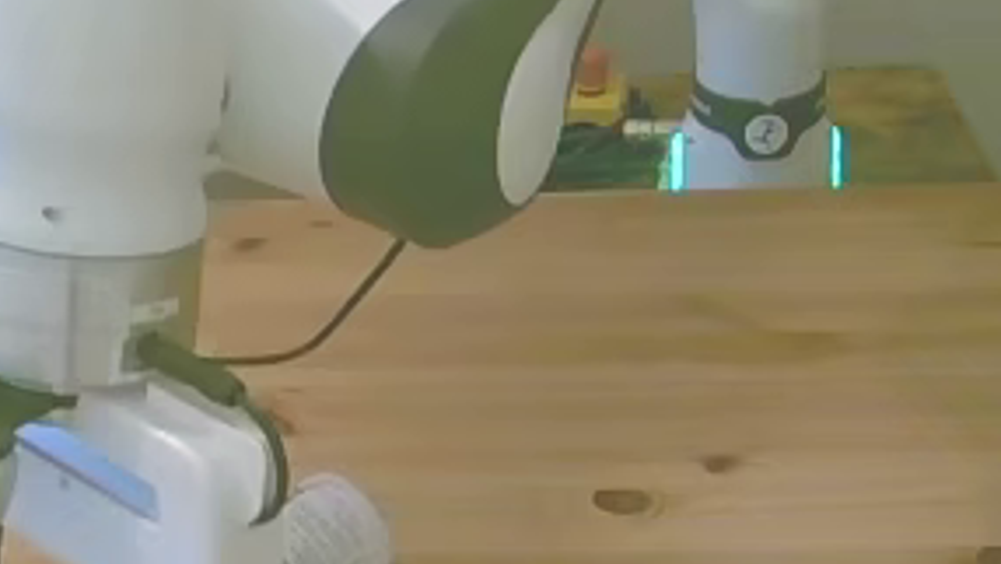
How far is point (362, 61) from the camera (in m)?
0.461
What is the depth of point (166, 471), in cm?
44.0
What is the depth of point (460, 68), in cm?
45.5
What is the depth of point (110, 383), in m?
0.462
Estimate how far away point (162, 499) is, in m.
0.444
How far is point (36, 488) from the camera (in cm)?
48.6
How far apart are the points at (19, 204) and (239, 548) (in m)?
0.132
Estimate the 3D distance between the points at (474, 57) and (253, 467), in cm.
15.3
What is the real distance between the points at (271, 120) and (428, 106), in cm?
6.4
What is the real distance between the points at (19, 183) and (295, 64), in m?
0.100
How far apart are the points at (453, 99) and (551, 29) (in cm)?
5.8
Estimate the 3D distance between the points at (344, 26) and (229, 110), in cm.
5.5
